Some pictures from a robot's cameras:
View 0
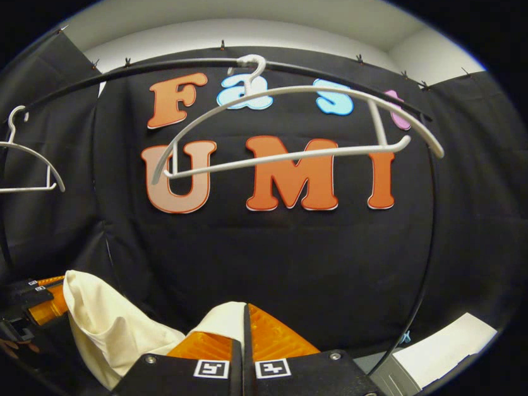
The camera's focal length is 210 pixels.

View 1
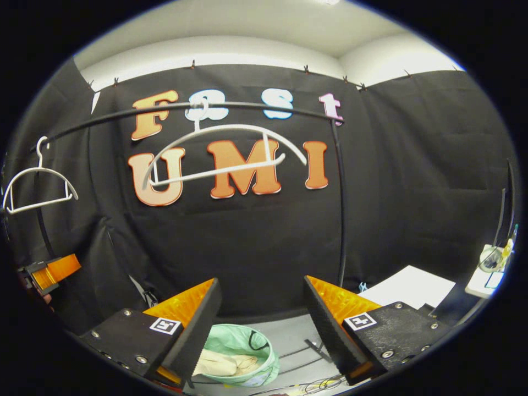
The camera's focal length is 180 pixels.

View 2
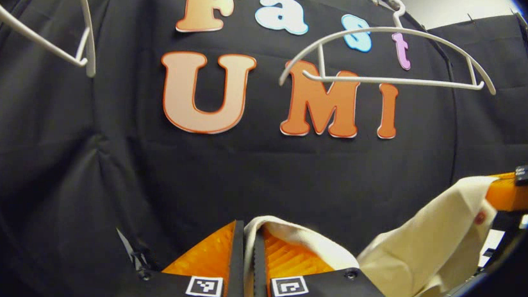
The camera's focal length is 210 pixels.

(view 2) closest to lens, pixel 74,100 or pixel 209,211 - pixel 74,100
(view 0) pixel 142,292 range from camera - 72 cm
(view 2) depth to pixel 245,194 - 74 cm
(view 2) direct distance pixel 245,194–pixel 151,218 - 40 cm
